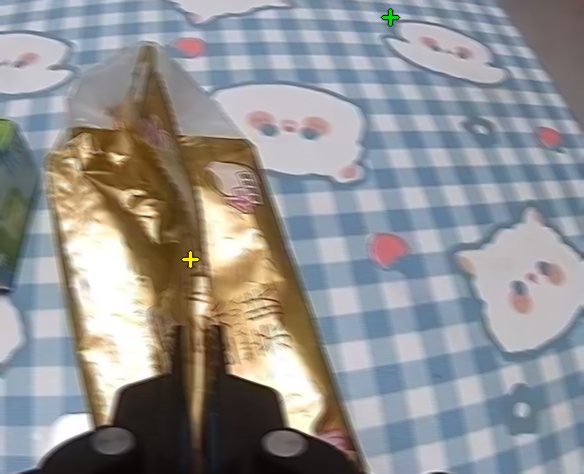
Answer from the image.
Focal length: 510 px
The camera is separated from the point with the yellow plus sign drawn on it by 12.6 centimetres.
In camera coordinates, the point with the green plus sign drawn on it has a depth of 39.2 centimetres.
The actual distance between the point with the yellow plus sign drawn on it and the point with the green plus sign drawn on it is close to 34.4 centimetres.
